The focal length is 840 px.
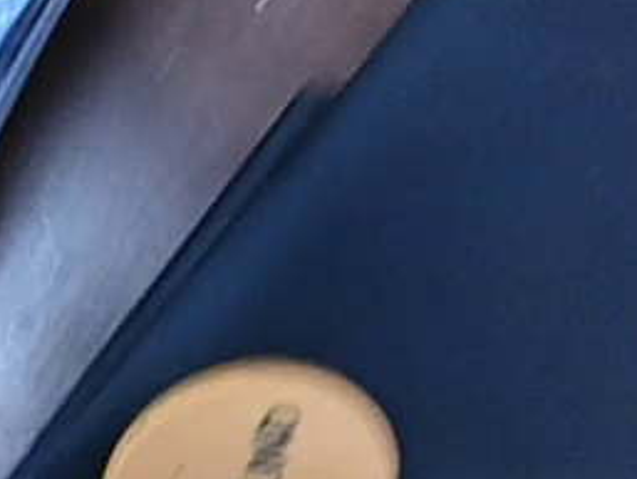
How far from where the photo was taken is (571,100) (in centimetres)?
13.7

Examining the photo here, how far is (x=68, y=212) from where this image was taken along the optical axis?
0.452 feet

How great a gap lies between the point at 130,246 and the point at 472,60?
0.211 feet

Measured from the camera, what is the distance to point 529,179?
0.138m

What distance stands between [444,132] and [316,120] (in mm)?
21

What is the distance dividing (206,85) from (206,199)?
1.9 cm

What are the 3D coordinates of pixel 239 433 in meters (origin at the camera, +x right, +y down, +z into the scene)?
(-0.012, 0.030, 0.128)

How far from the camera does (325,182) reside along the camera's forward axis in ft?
0.431

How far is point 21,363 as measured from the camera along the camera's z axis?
13.9cm

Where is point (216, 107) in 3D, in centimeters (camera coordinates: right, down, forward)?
(-1.7, -2.2, 13.9)

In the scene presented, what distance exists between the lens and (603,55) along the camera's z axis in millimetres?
137

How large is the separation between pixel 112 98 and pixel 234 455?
0.062 m

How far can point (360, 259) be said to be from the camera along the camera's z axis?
13.5 cm

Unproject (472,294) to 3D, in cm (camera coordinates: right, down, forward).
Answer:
(2.6, 0.9, 13.9)

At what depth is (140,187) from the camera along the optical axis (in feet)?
0.455

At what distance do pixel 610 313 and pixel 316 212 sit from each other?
57 mm

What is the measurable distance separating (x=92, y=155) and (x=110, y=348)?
33 mm

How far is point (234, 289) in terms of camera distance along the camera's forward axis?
131mm
